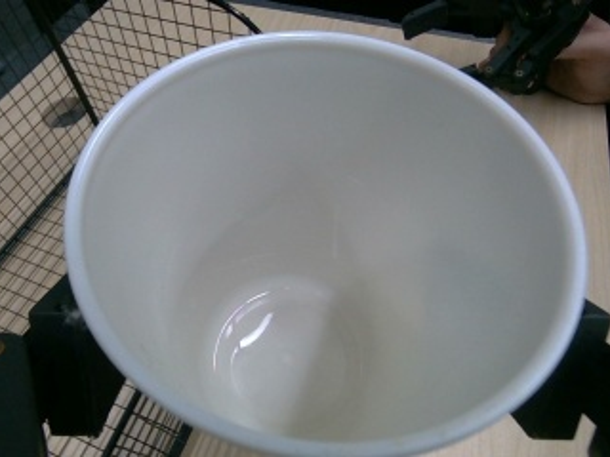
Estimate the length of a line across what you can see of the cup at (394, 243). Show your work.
Actual size ≈ 6.3 cm
Edge pixels: (65, 243), (584, 243)
Size in pixels = 584 - 65 = 519 px
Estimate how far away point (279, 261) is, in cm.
11.8
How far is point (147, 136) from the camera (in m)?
0.065
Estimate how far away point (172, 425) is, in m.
0.263
